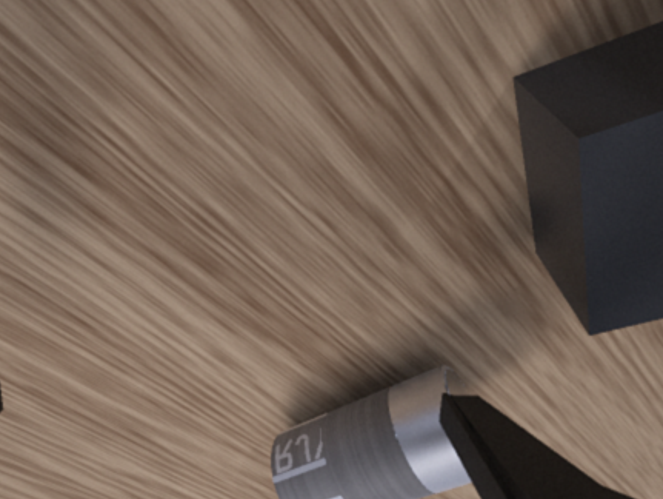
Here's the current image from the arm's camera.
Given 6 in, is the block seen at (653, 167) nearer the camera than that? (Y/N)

Y

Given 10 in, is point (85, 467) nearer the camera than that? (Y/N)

Y

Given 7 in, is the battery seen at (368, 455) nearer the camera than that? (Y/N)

Y

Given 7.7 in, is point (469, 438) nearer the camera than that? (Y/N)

Y

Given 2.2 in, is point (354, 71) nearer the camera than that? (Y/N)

N

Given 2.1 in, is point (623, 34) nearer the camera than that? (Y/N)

N

